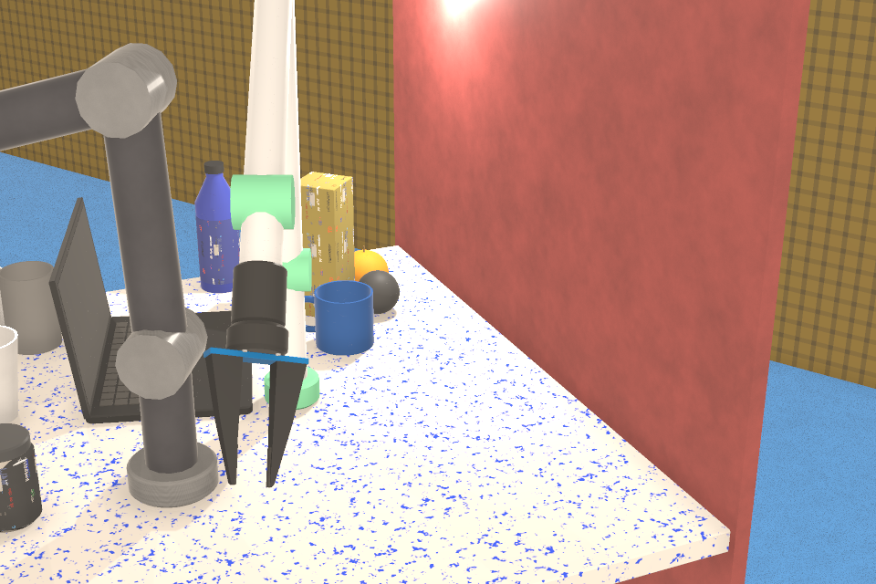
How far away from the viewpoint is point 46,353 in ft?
6.31

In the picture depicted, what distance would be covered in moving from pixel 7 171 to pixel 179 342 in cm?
434.8

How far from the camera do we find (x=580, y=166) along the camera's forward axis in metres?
1.69

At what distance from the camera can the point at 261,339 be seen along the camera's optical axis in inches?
51.19

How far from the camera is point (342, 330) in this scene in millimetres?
1907

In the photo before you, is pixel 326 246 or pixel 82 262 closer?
pixel 82 262

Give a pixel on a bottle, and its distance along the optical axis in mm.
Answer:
[215, 232], 2086 mm

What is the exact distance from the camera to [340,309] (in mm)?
1894

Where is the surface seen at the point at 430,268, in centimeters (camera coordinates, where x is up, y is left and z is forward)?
(3.8, 1.3, 220.4)

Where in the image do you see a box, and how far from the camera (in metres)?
[328,229], 1.977 metres

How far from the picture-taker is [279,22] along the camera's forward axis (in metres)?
1.51

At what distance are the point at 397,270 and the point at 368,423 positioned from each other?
521mm

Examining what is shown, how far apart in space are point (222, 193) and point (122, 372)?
2.064ft

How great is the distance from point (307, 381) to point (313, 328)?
19.5 centimetres

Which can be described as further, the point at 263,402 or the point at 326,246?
the point at 326,246

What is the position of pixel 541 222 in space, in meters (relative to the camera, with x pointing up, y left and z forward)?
(0.094, -0.140, 1.815)

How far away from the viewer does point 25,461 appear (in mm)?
1483

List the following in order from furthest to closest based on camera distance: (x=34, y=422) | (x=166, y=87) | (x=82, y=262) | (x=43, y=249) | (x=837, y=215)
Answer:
(x=43, y=249), (x=837, y=215), (x=82, y=262), (x=34, y=422), (x=166, y=87)

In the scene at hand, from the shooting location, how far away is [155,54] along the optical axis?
141.9cm
